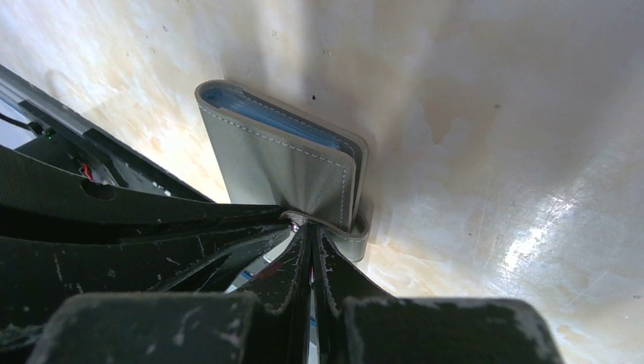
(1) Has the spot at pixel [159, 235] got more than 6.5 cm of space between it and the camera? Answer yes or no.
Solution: Yes.
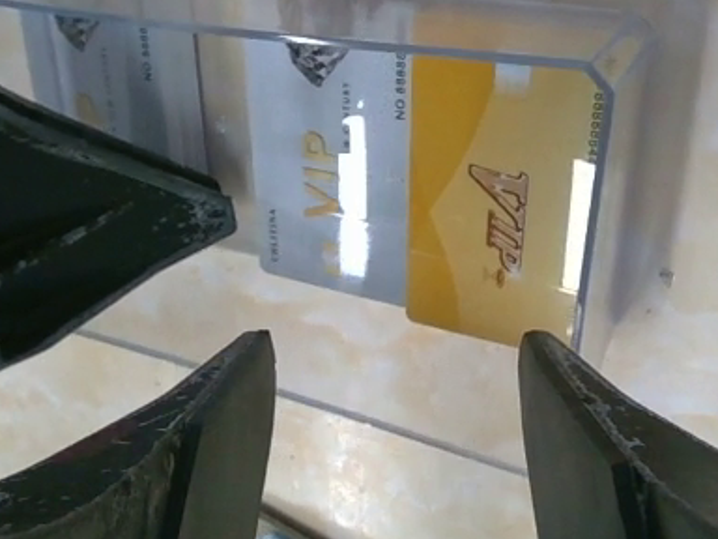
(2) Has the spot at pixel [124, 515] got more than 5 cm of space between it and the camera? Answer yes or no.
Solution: Yes.
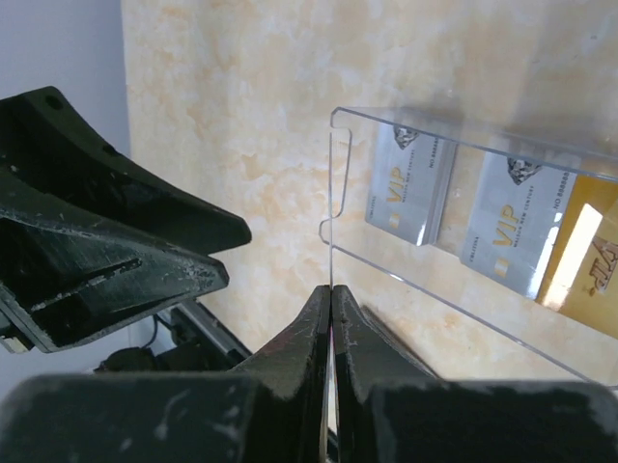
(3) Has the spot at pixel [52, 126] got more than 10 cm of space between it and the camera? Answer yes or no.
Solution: Yes.
